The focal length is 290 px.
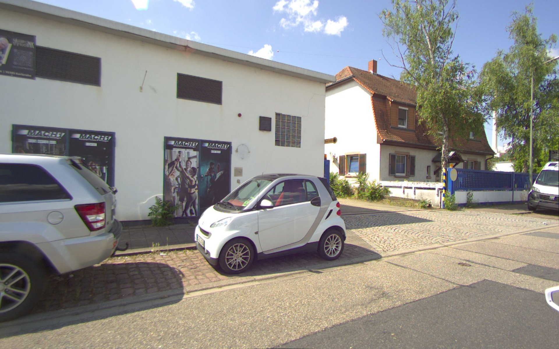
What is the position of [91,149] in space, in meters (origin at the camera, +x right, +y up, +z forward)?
(-4.39, 0.60, 6.60)

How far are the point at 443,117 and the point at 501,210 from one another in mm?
5403

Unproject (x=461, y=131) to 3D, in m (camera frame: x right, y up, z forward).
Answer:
(9.52, 2.28, 15.22)

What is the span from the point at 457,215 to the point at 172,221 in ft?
33.9

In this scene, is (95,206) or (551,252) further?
(551,252)

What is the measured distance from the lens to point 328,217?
5.39 metres

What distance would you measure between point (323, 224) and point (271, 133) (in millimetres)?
4453

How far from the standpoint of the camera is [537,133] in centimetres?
1862

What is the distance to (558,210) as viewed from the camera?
13813mm

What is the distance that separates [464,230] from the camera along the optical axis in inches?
325

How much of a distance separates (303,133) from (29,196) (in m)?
7.57

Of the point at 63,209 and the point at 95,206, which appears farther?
the point at 95,206

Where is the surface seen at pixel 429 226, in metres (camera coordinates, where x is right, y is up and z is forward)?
(4.44, -1.45, 8.62)

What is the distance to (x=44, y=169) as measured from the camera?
319 centimetres

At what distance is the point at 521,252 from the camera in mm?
5905

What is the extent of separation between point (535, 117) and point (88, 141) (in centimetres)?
2405

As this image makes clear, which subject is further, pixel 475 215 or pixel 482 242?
pixel 475 215

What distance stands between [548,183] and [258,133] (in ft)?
46.8

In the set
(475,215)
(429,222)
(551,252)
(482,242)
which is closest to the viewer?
(551,252)

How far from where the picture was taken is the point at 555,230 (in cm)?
846

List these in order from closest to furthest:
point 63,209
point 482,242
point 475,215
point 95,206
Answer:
point 63,209 < point 95,206 < point 482,242 < point 475,215

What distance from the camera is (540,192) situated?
13.5 m

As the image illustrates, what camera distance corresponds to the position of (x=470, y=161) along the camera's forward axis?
23974mm
